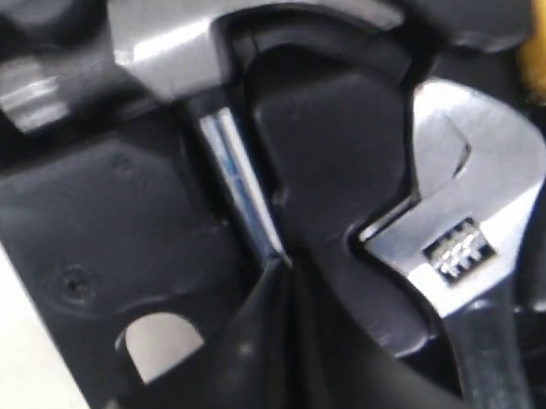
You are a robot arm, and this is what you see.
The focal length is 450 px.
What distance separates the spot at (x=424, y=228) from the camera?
11.9 cm
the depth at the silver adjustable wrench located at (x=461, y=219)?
11.8 cm
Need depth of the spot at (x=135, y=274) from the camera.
11.8 cm
